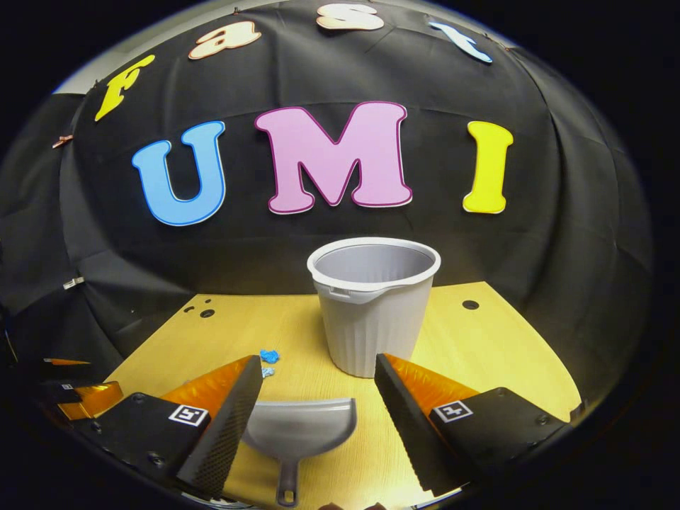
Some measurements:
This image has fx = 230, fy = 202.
Query: Any idea how far the surface at [317, 144] is from the surface at [144, 209] in cm?
Result: Approximately 52.5 cm.
Query: Estimate, in the real 3D scene, the distance from the surface at [210, 128] to the surface at [310, 292]. Report lengths in cm.
Result: Approximately 57.4 cm.
Query: How far from the camera would you say the surface at [144, 209] is in cm?
Result: Approximately 45.6 cm.
Query: Depth of the surface at [310, 292] minus depth of the surface at [210, 128] in cm?
Result: Approximately 26.8 cm.
Query: The surface at [197, 197] and the surface at [137, 248]: distance in cm?
Result: Approximately 33.1 cm.
Query: Can you tell me which is farther away, the surface at [317, 144] or the surface at [339, 304]?
Result: The surface at [317, 144].
